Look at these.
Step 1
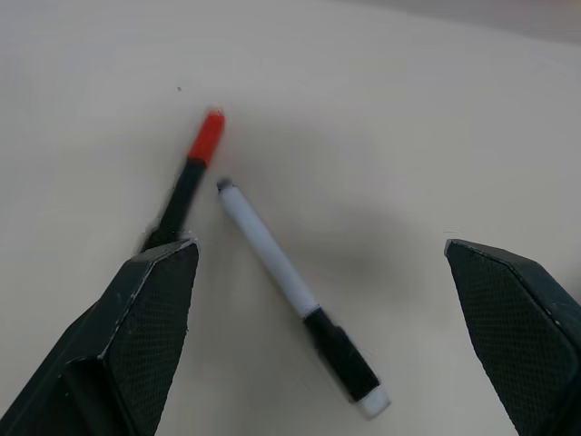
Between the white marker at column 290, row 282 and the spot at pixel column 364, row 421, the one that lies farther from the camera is the white marker at column 290, row 282.
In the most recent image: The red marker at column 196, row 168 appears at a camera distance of 6 in.
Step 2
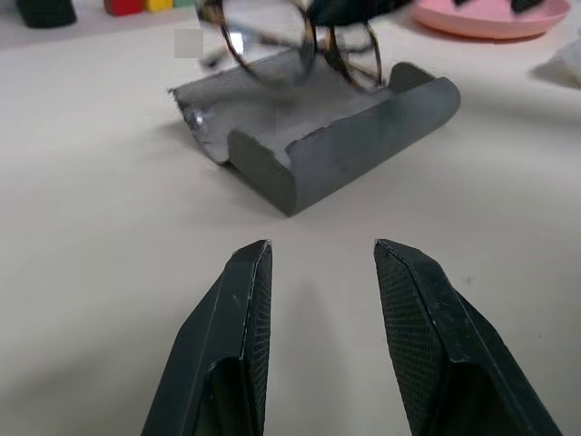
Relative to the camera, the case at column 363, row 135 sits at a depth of 7 in.
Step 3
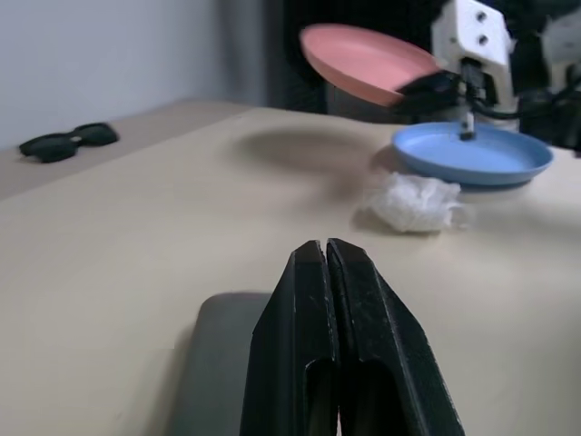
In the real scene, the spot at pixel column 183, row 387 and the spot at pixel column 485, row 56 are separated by 12 in, point to point.
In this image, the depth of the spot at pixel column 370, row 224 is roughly 13 in.
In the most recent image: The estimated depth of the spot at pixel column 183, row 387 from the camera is 7 in.
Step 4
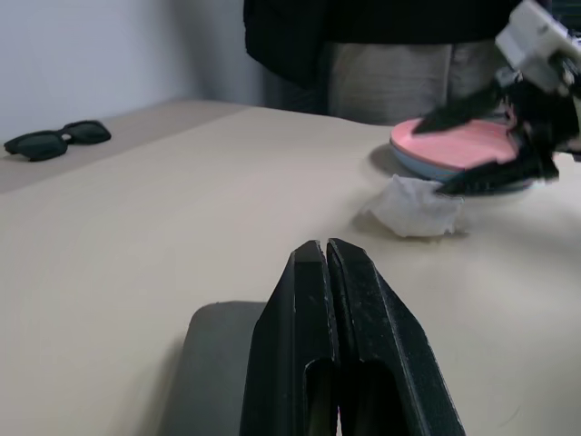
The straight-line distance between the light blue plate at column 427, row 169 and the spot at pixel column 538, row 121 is 5 in.
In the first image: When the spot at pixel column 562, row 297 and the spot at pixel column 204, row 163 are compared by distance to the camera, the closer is the spot at pixel column 562, row 297.
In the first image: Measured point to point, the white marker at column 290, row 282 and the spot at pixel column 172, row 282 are 3 in apart.
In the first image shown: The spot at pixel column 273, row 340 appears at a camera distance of 5 in.
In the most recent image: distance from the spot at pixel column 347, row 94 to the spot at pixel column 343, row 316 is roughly 31 in
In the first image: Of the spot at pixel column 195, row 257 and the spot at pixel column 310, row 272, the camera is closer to the spot at pixel column 195, row 257.
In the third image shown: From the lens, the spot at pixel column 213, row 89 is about 35 in away.
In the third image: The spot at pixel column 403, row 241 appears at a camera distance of 12 in.
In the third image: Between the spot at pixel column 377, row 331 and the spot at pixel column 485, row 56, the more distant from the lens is the spot at pixel column 485, row 56.
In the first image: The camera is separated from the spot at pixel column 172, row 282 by 3 in.
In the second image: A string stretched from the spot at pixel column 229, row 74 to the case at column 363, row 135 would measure 4 in.
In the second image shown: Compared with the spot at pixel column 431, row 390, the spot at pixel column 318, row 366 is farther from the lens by 2 in.
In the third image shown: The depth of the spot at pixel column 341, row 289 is 3 in.
